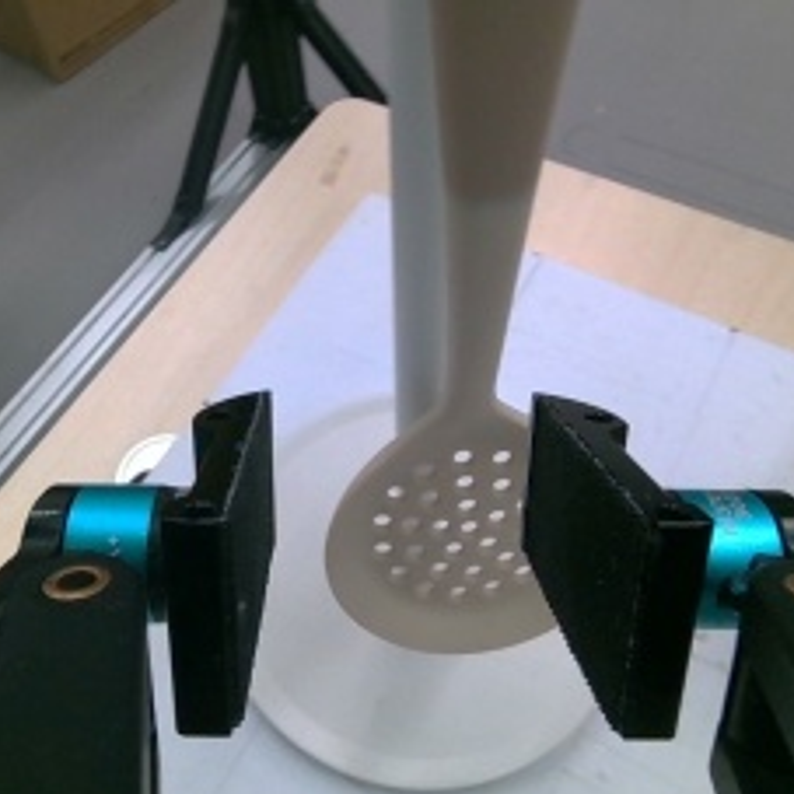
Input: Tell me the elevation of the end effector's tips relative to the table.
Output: 0.289 meters.
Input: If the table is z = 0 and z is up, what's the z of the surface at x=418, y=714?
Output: 0.016 meters.
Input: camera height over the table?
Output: 0.390 meters.
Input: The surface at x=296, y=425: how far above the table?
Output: 0.016 meters.
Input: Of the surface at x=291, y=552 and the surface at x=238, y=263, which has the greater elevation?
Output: The surface at x=291, y=552.
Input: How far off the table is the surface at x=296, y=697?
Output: 0.018 meters.
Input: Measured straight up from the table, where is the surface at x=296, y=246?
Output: 0.000 meters.
